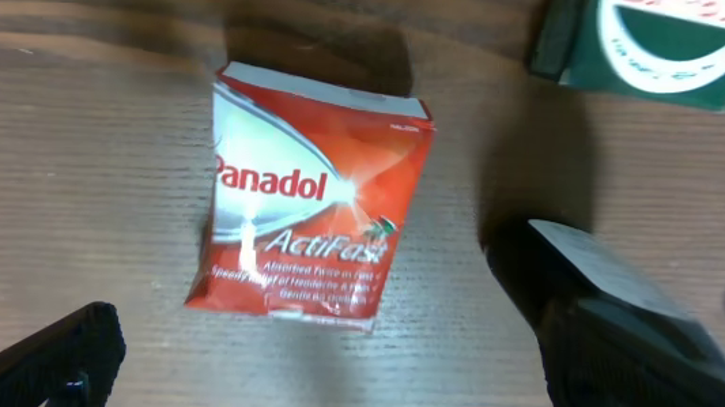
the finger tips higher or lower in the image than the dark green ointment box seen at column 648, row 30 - Lower
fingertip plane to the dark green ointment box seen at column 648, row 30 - 71mm
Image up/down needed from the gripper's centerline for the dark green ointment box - Up
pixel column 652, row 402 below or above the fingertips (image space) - Below
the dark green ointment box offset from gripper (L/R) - Right: 103mm
